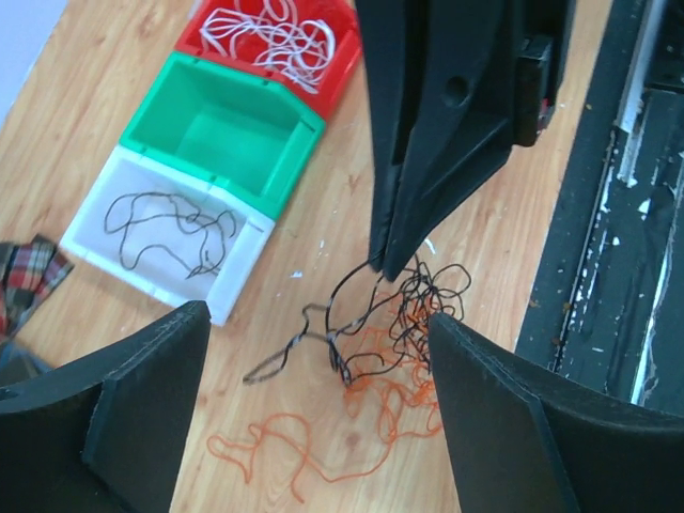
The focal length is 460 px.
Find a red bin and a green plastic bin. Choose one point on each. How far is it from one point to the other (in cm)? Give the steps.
Red bin: pixel (268, 37), depth ~ 52.7 cm
Green plastic bin: pixel (221, 123), depth ~ 55.3 cm
Difference across the image ~ 10.8 cm
Depth difference = 55.3 - 52.7 = 2.6 cm
Distance = sqrt(difference across the image**2 + depth difference**2) = sqrt(10.8**2 + 2.6**2) = 11.1 cm
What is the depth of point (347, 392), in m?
0.450
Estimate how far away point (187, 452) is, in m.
0.466
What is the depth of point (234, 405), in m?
0.468
